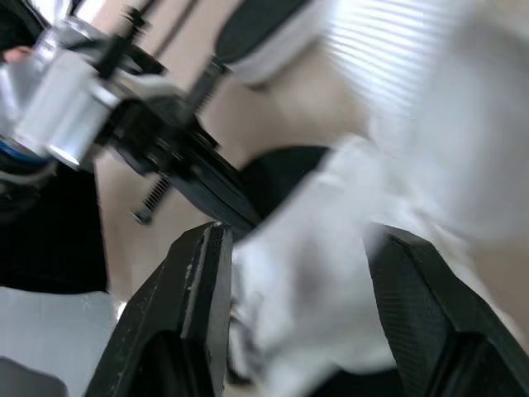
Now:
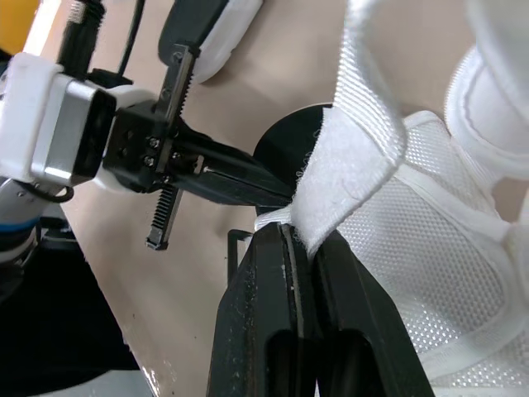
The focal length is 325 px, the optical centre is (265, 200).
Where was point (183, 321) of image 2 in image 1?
hidden
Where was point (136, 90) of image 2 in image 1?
[167, 85]
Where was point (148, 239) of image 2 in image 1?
[138, 213]
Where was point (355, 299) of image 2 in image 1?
on the gripper
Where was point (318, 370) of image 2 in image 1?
on the gripper
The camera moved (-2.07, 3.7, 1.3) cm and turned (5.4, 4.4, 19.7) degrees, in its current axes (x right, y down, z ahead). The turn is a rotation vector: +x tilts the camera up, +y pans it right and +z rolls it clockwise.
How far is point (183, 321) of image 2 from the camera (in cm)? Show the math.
In image 1: hidden, so can't triangulate
Estimated depth ~ 24.2 cm
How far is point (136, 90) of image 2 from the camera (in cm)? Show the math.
In image 1: (167, 85)
Lens distortion: small
Corrected for the turn = (167, 85) rotated by (-5.4, -4.4, -19.7) degrees = (114, 159)
Disparity in y = 159 - 90 = 69 px
Pixels from centre = 159 - 200 = -41 px
Depth = (focal length * move down - pixels from centre * move ahead) / disparity = (325 * 3.7 - (-41) * 1.3) / 69 = (1202.5 - (-53.3)) / 69 = 1255.8 / 69 = 18.2 cm
